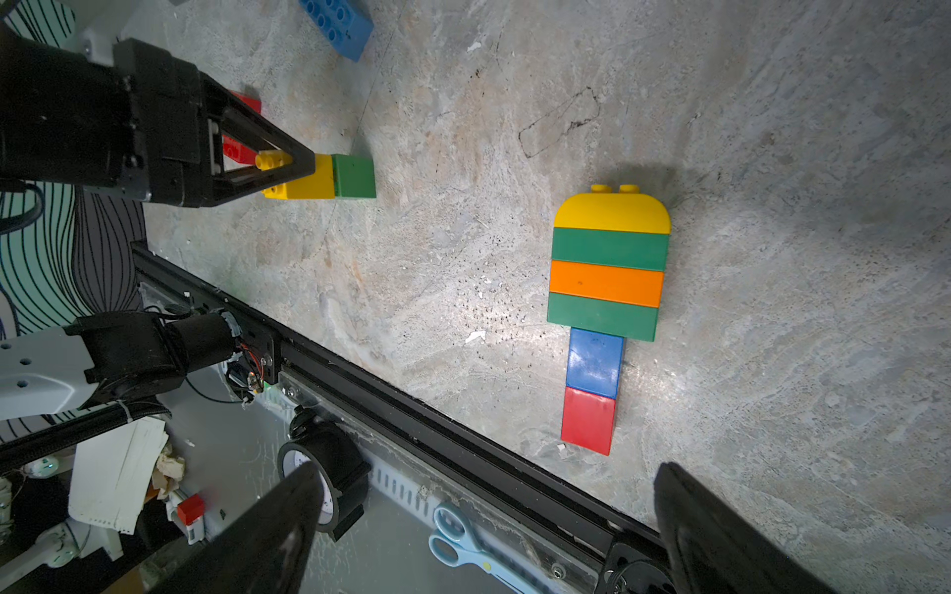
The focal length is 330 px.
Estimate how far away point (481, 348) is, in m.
0.285
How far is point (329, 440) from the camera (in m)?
0.375
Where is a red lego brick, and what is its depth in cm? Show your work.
Location: (586, 417)
Edges: (583, 447), (591, 393)
Size in pixels = sqrt((591 - 583)**2 + (447 - 393)**2) = 55 px
True size ~ 3.6 cm
Depth = focal length * true size / size in pixels = 330 * 3.6 / 55 = 21.6 cm
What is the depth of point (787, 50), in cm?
16.7
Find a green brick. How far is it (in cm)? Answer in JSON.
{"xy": [586, 246], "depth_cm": 20.0}
